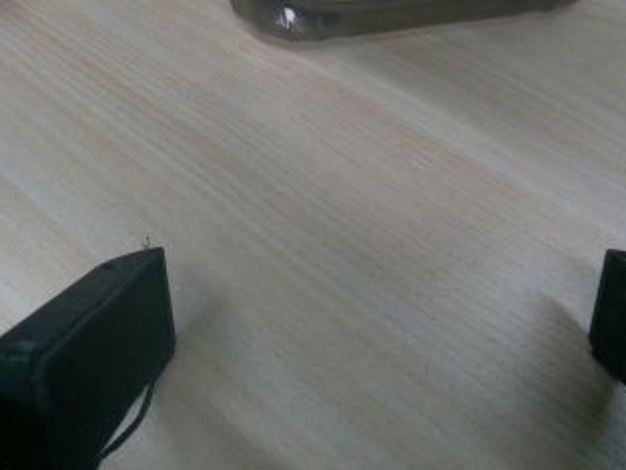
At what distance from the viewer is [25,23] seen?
151mm

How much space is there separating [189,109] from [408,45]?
7.2 centimetres

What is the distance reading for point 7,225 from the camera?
0.116 metres

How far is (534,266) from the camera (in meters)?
0.102

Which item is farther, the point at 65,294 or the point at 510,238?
the point at 510,238

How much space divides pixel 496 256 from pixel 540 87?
0.060 metres

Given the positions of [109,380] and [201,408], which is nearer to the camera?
[109,380]

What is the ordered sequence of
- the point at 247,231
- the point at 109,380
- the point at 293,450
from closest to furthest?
1. the point at 109,380
2. the point at 293,450
3. the point at 247,231

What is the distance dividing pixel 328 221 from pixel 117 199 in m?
0.056

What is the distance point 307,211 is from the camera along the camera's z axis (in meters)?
0.113

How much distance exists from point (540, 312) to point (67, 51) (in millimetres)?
159

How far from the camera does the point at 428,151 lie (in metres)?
0.119

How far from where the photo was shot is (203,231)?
11.2cm

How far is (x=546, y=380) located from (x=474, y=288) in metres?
0.025

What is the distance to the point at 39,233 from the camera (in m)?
0.114

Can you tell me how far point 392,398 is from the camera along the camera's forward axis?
0.300 ft

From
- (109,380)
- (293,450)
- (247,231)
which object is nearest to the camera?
(109,380)

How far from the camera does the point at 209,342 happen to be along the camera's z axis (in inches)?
3.91

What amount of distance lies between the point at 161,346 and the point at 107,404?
0.016 m

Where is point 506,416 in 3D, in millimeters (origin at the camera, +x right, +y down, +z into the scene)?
(40, 38, 88)

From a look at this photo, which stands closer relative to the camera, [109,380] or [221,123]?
[109,380]

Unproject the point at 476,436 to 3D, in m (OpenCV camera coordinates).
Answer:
(0.034, 0.041, 0.087)

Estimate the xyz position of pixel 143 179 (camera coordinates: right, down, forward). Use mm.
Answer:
(-45, -15, 120)
